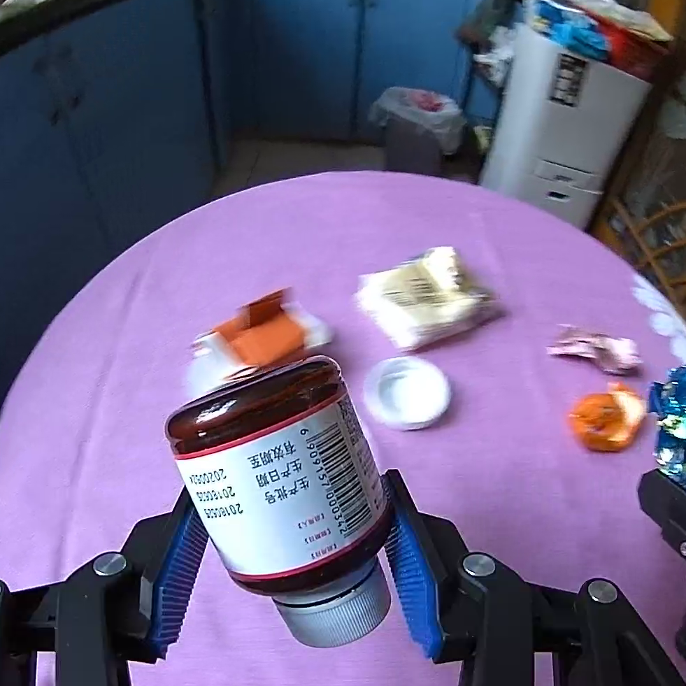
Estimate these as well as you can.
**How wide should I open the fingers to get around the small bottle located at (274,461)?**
4.1 centimetres

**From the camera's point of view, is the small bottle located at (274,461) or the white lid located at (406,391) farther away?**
the white lid

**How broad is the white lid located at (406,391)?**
4.8 centimetres

